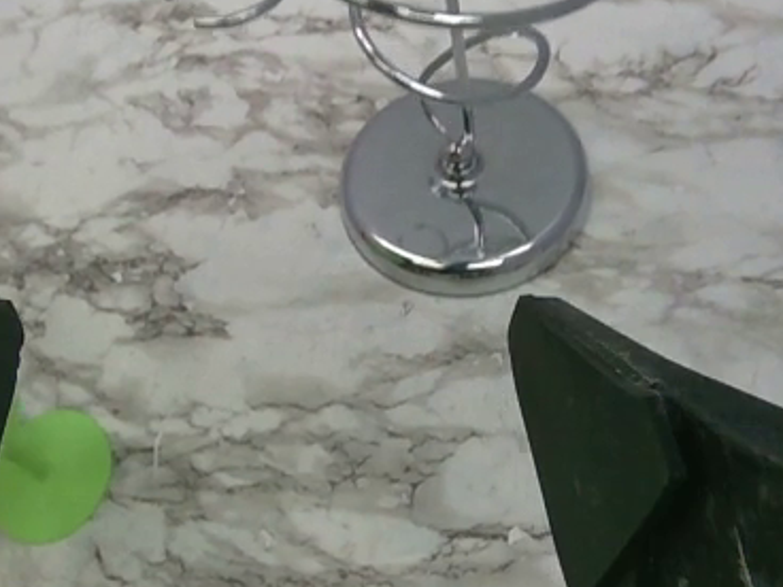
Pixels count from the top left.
1. Given the gripper's current pointing direction, how far ahead of the fingertips is the rack at (464, 183)? Use cm.
23.6
2. do i go right to grab the rack at (464, 183)?
Yes.
